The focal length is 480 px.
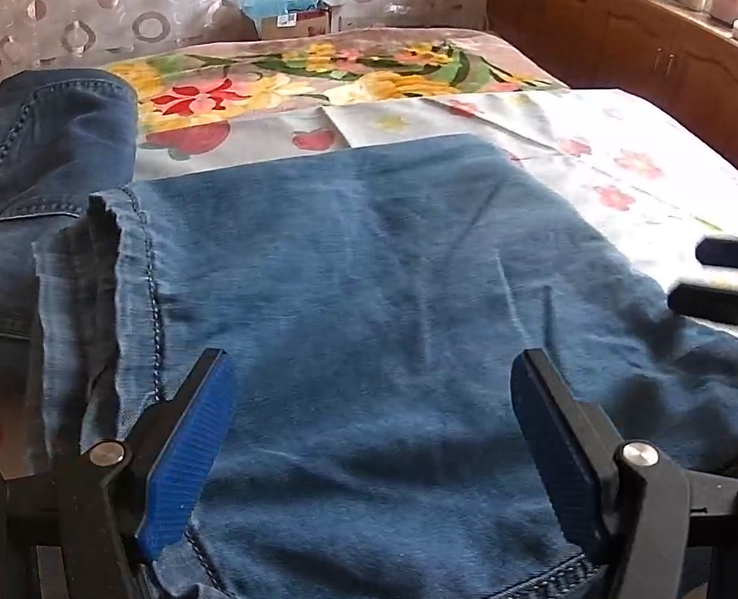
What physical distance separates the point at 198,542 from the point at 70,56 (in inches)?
82.09

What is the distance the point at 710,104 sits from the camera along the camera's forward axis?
1.069 meters

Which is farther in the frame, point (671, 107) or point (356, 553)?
point (671, 107)

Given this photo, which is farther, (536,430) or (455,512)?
(455,512)

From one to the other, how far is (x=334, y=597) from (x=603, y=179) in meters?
0.343

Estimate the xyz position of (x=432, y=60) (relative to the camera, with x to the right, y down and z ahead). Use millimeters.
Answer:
(171, -632, 1171)

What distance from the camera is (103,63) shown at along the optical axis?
1586 mm

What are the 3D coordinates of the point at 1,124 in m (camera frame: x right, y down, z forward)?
(-0.265, -0.115, 0.255)

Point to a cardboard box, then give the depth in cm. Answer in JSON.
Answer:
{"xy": [292, 19], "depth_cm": 155.6}

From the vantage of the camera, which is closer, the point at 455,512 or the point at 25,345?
the point at 455,512

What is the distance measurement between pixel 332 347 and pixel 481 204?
4.79 inches

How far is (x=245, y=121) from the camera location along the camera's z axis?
1.218ft

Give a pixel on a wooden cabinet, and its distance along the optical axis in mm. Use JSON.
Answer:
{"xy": [660, 42], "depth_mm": 1153}

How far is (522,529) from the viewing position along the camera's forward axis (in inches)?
5.12

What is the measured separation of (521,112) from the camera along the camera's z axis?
0.410m

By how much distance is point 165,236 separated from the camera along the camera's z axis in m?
0.183

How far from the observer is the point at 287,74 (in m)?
1.080

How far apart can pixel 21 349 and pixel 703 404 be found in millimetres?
278

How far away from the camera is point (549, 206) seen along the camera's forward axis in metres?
0.250
